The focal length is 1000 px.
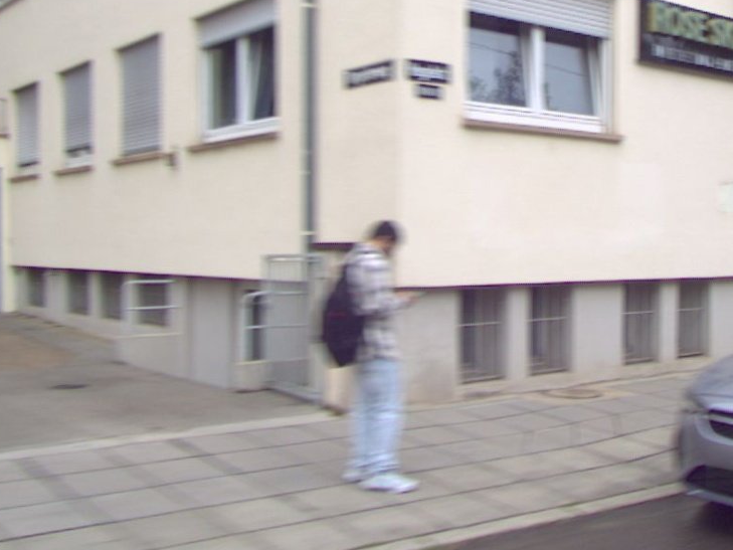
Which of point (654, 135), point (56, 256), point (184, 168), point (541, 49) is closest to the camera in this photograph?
point (541, 49)

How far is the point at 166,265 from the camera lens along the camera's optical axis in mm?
12601

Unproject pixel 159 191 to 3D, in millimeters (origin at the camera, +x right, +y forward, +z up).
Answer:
(-2554, 12782, 1006)

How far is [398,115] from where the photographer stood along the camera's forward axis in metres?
8.58

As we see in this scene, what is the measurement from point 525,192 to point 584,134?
3.15 feet

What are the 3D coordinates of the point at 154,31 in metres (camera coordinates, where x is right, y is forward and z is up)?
(-2.62, 12.77, 2.93)

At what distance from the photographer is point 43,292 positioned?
17.1 metres

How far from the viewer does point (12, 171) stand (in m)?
17.9

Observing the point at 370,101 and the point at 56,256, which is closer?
the point at 370,101

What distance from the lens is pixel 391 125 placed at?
340 inches

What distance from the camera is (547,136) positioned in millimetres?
9544

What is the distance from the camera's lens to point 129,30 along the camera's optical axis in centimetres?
1345

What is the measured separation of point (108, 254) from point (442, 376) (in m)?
6.80

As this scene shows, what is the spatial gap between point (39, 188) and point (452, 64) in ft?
32.0

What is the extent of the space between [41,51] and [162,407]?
30.2 feet

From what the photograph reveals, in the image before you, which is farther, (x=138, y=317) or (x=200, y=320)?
(x=138, y=317)

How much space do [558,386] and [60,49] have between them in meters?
9.75

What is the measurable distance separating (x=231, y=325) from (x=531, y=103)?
435 centimetres

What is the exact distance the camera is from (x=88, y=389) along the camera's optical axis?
34.7ft

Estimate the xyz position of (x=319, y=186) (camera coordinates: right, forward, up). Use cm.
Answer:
(-43, 965, 82)

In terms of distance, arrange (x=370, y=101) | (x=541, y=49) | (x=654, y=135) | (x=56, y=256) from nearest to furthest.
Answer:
(x=370, y=101), (x=541, y=49), (x=654, y=135), (x=56, y=256)

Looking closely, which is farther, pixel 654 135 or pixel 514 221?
pixel 654 135

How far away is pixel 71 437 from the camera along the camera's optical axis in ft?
24.9
